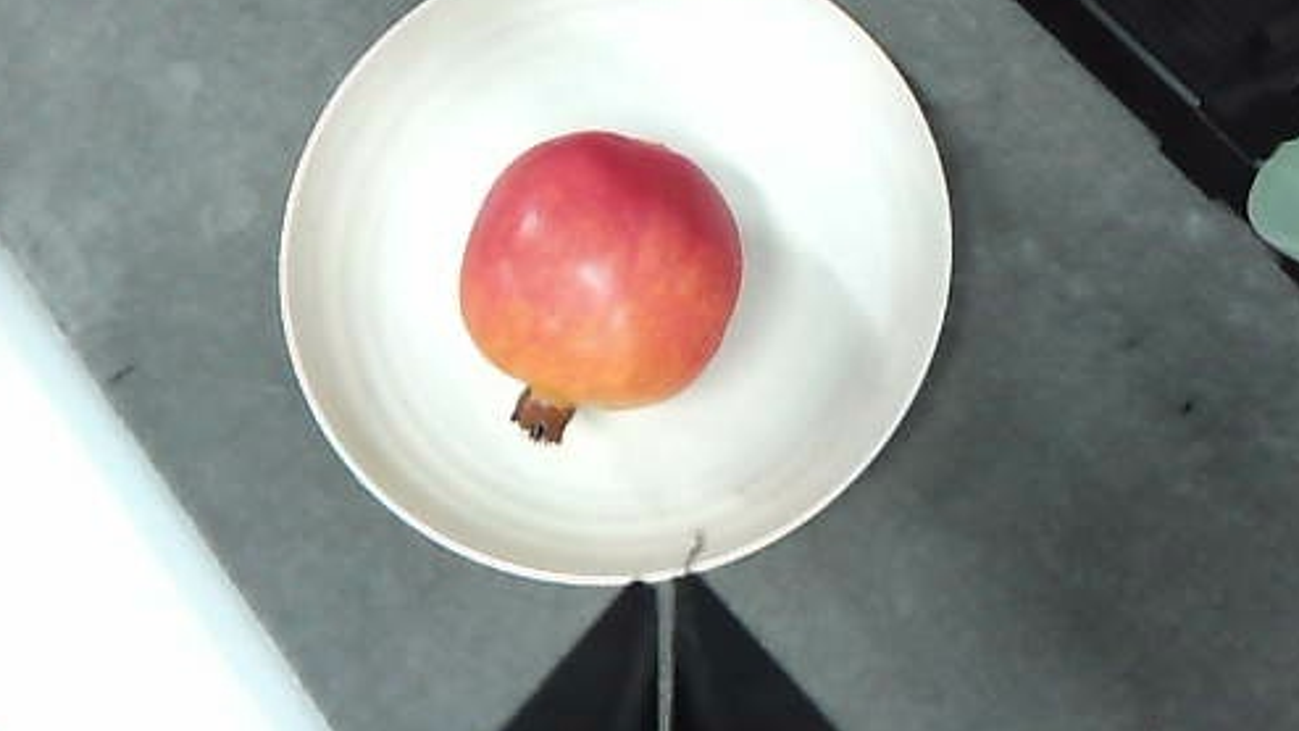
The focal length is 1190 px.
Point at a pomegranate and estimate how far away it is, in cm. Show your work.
Location: (600, 256)
Edges: (472, 336), (726, 209)
Span in pixels = sqrt((726 - 472)**2 + (336 - 209)**2) = 284 px
True span ~ 7.8 cm
Distance = focal length * true span / span in pixels = 1190 * 7.8 / 284 = 32.7 cm
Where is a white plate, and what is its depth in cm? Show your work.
Location: (682, 46)
Edges: (282, 260), (947, 260)
Span in pixels = 947 - 282 = 665 px
True span ~ 20.1 cm
Distance = focal length * true span / span in pixels = 1190 * 20.1 / 665 = 36.0 cm
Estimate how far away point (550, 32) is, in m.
0.39
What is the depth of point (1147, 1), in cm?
38.0
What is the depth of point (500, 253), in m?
0.31
